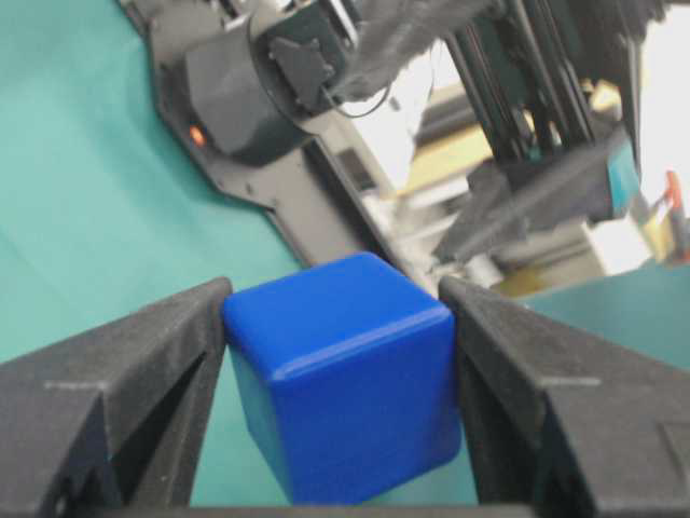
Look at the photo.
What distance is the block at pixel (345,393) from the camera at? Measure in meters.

0.117 m.

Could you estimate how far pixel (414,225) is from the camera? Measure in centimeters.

I'd say 206.9 cm.

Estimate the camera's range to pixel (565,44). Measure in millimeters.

The camera is 272 mm from pixel (565,44).

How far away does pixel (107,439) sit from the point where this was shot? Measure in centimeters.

Depth: 9.1 cm.

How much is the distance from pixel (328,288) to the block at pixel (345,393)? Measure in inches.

Straight line: 1.0 in.

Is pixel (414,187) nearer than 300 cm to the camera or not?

yes

